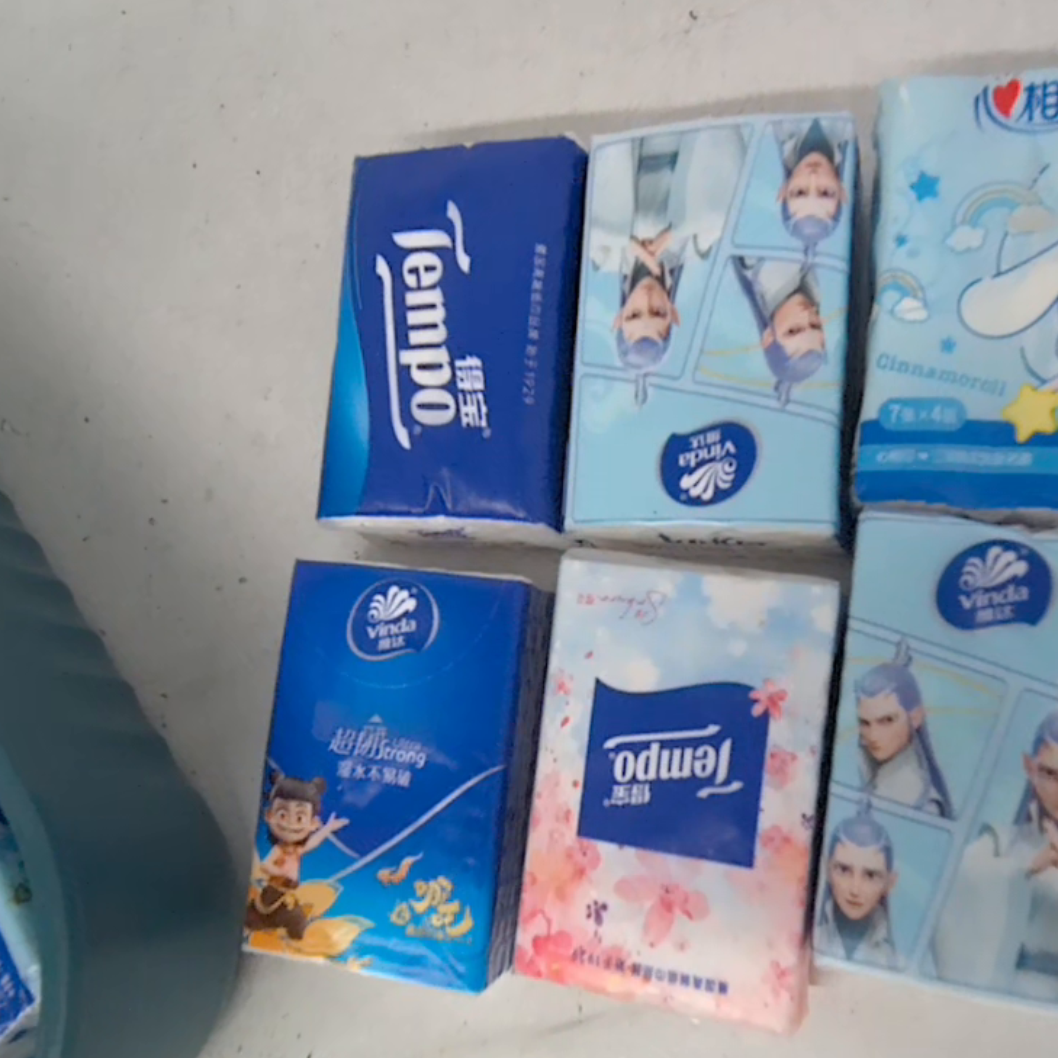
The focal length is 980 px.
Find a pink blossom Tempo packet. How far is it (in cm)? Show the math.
Position in the image: (688, 658)
Opposite edges: (536, 776), (816, 805)
Span in the image = sqrt((816 - 536)**2 + (805 - 776)**2) = 281 px
Physical span ~ 5.1 cm
Distance from the camera = focal length * physical span / span in the image = 980 * 5.1 / 281 = 17.8 cm
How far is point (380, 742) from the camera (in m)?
0.189
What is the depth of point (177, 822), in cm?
20.8
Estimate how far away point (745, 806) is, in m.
0.169
